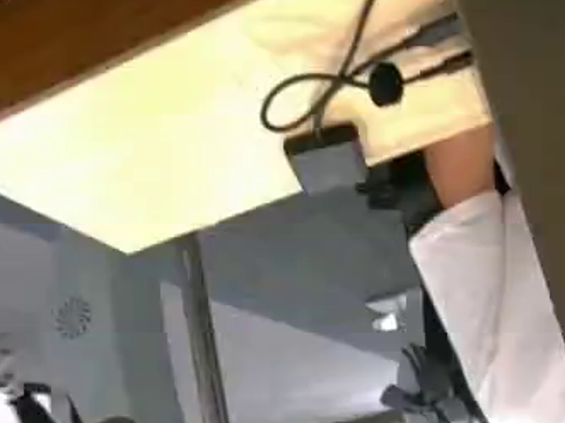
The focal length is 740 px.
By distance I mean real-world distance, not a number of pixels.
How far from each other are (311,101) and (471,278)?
0.59 m

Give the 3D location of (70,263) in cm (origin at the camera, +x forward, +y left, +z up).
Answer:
(156.2, 45.7, -11.2)

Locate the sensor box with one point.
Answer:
(330,164)

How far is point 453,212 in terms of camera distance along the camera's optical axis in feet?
3.37

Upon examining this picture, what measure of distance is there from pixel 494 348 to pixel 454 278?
0.11 meters

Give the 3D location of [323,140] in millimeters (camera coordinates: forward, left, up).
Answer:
(523, -27, 48)

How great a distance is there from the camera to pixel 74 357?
148.7cm

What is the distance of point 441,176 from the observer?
40.11 inches

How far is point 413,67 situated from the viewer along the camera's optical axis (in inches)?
18.49

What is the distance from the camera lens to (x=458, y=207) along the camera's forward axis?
1.03 metres

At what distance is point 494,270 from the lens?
39.50 inches

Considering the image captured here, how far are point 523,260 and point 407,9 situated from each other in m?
0.65

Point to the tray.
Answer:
[70, 23]

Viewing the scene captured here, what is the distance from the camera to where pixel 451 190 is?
1.02 meters

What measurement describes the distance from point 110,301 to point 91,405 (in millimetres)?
214

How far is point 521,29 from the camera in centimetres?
33.6
